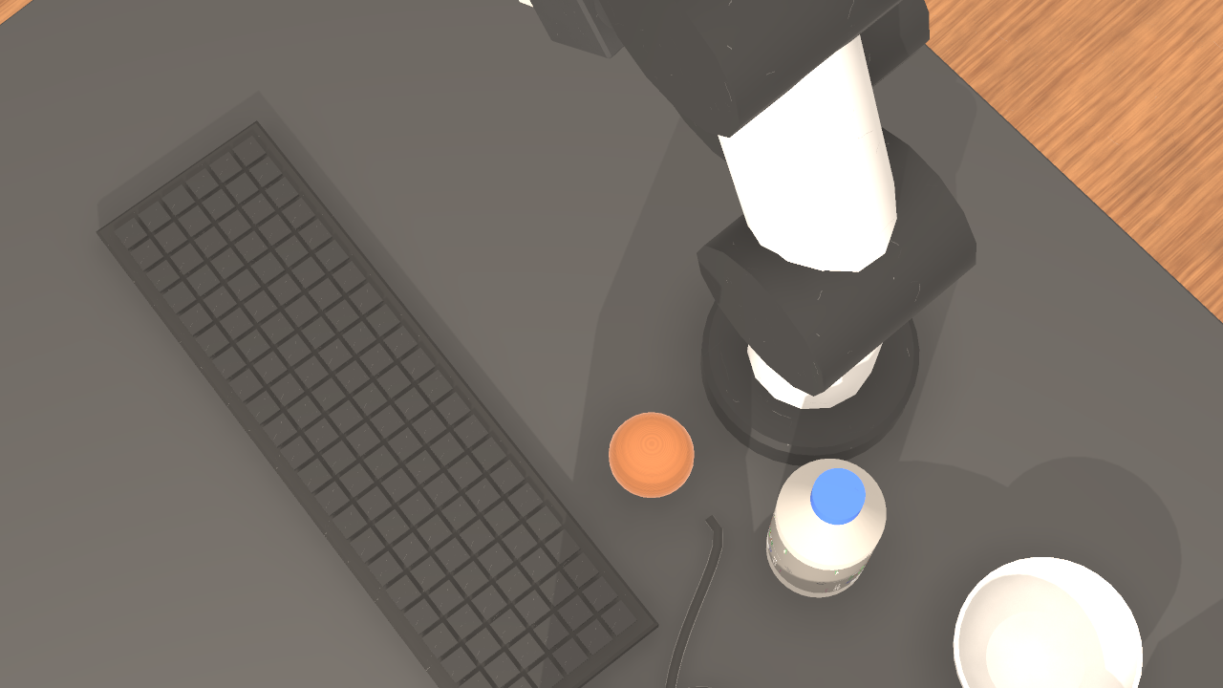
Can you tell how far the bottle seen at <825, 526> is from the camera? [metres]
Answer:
about 1.12 metres
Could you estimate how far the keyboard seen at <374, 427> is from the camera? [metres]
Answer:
about 1.26 metres
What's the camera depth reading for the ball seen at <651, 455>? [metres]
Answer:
about 1.21 metres
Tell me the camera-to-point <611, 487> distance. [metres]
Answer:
about 1.26 metres
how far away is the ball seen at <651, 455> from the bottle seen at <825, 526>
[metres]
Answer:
about 0.13 metres
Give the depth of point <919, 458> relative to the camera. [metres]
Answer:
about 1.26 metres
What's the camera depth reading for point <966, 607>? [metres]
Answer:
about 1.19 metres
